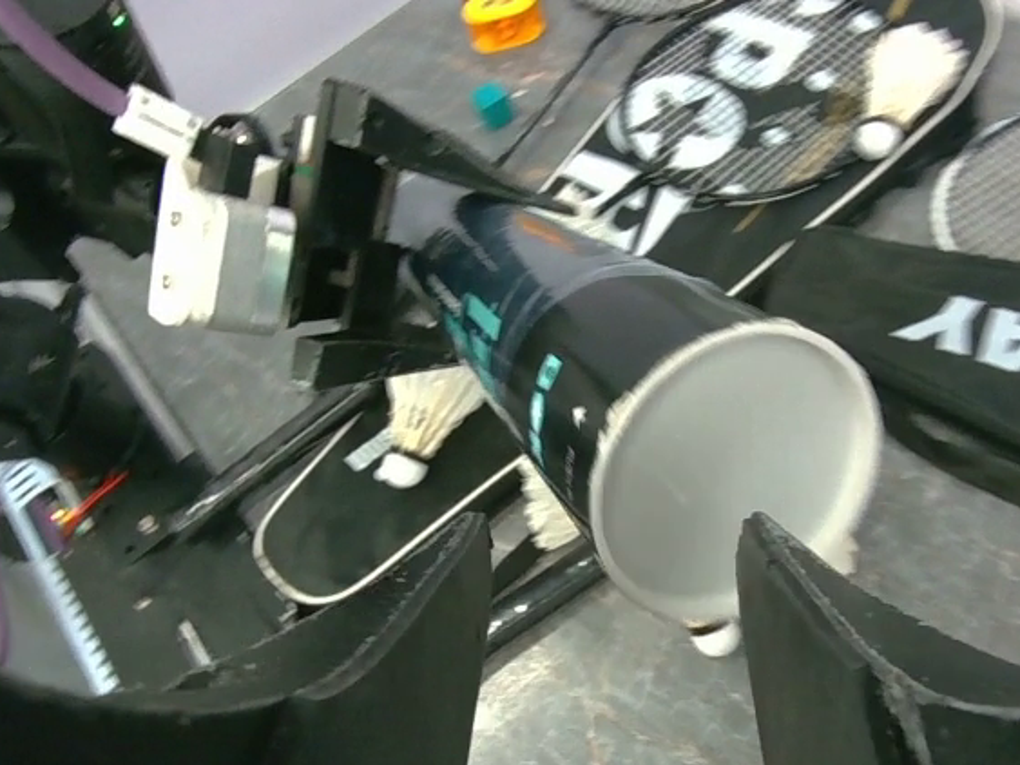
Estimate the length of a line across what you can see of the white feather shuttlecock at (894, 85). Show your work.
True size ≈ 5.2 cm
Edge pixels: (870, 63), (923, 111)
Size in the image = √((923 − 870)² + (111 − 63)²) = 72 px
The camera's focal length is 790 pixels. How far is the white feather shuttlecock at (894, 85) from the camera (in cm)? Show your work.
Distance = focal length × true size / size in the image = 790 × 5.2 / 72 = 57.1 cm
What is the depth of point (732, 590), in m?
0.17
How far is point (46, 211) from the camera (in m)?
0.32
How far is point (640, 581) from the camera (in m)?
0.16
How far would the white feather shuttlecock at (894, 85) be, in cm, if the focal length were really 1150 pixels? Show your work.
Distance = focal length × true size / size in the image = 1150 × 5.2 / 72 = 83.1 cm
